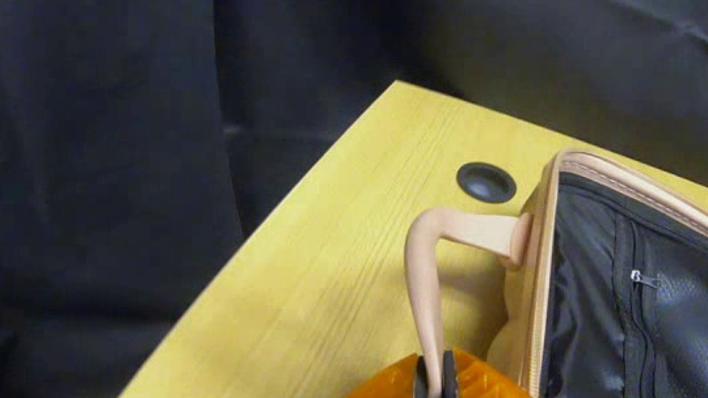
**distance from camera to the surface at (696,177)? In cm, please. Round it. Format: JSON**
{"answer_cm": 39}

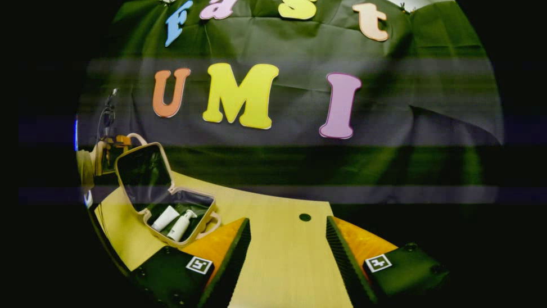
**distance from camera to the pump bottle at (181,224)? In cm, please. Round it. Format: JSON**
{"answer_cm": 53}

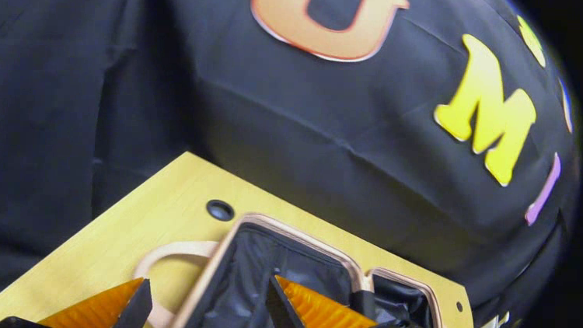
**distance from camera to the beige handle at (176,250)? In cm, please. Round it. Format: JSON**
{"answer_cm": 25}

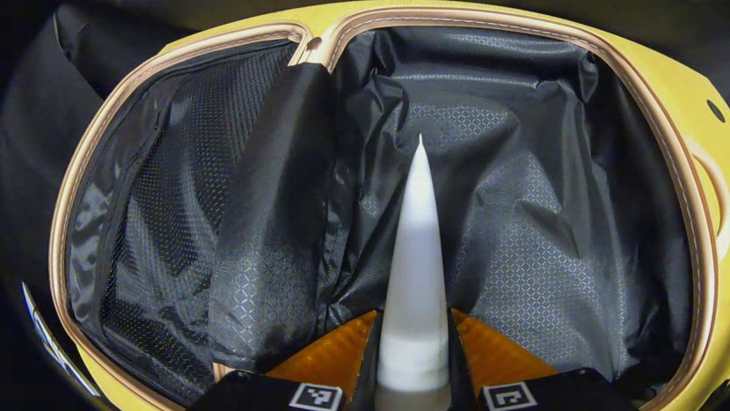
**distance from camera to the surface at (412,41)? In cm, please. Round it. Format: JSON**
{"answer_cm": 16}

